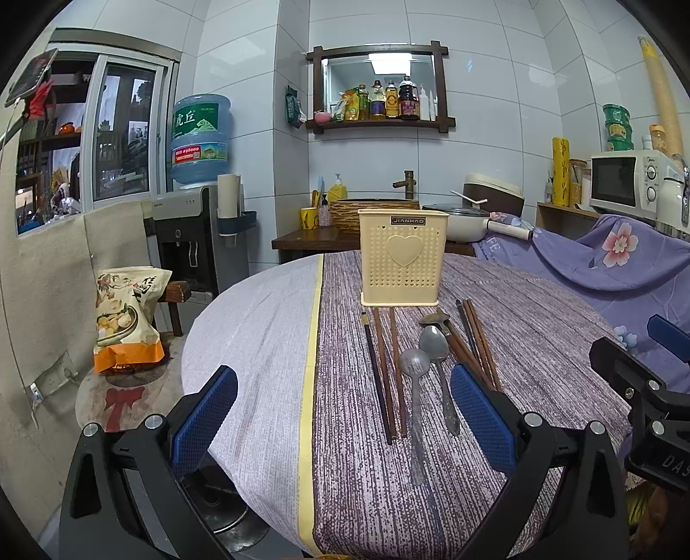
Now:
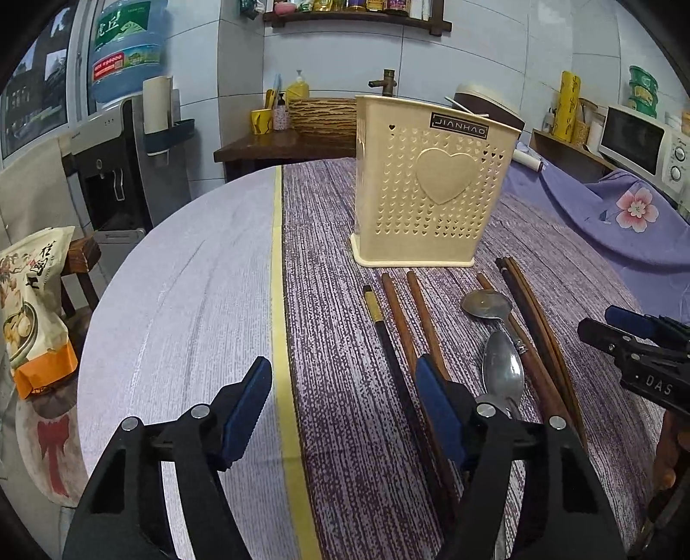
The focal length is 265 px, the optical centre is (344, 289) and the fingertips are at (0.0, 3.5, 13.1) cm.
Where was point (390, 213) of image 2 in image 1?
[377, 274]
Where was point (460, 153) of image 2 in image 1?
[411, 236]
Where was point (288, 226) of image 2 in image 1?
[325, 288]
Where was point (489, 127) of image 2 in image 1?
[426, 218]
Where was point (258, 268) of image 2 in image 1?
[305, 305]
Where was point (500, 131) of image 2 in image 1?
[433, 218]
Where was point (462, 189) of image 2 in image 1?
[416, 256]
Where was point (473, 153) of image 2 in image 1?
[419, 235]
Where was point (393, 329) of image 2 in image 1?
[373, 329]
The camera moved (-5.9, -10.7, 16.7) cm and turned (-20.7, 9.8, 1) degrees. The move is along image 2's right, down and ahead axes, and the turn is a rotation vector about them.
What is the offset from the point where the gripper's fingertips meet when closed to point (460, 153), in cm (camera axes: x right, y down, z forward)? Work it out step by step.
Match in image 1: (411, 236)
Lens distortion: too large to triangulate
Depth ≈ 17.8 cm
Right of the camera ≈ 9.4 cm
Down from the camera ≈ -11.0 cm
From the fingertips = (right, down, depth) − fingertips = (9.4, -11.0, 17.8) − (0.0, 3.5, 13.1) = (9.4, -14.5, 4.7) cm
Would closing now pinch that exact spot? no
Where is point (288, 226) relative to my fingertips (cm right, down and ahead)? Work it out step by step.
Match in image 1: (325, 288)
Lens distortion: small
Corrected for the turn = (325, 288) rotated by (20.7, -9.8, -1) degrees = (274, 187)
Parallax in y = 187 − 226 = -39 px
Pixels from centre = 187 − 289 = -102 px
Depth = (focal length × move down − pixels from centre × move ahead) / parallax = (265 × (-10.7) − (-102) × 16.7) / (-39) = (-2835.5 − (-1703.4)) / (-39) = -1132.1 / (-39) = 29.0 cm
Right of the camera ≈ -6.4 cm
Down from the camera ≈ -7.2 cm
From the fingertips = (right, down, depth) − fingertips = (-6.4, -7.2, 29.0) − (0.0, 3.5, 13.1) = (-6.4, -10.7, 15.9) cm
Would closing now pinch that exact spot? no
